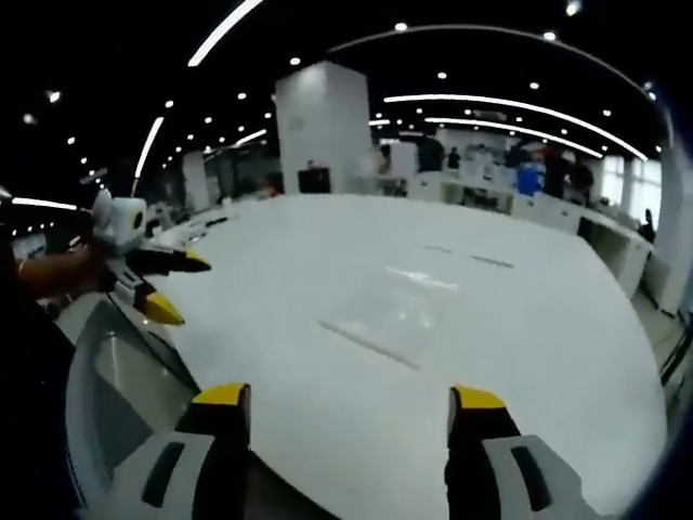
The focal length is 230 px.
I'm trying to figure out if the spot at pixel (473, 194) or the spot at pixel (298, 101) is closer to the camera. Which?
The spot at pixel (298, 101)
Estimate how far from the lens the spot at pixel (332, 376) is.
Around 10.2 in
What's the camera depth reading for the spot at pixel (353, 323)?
Around 13.6 in
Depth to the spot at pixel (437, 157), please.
Around 145.9 in
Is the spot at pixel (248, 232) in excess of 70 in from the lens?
No
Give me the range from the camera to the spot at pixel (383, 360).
Around 10.9 in
